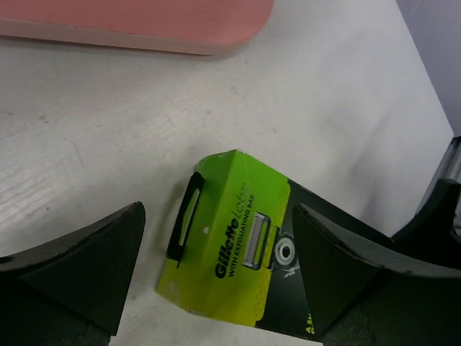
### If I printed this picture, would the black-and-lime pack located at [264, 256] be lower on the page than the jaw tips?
yes

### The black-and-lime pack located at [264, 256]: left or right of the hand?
right

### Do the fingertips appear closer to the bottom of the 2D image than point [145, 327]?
no

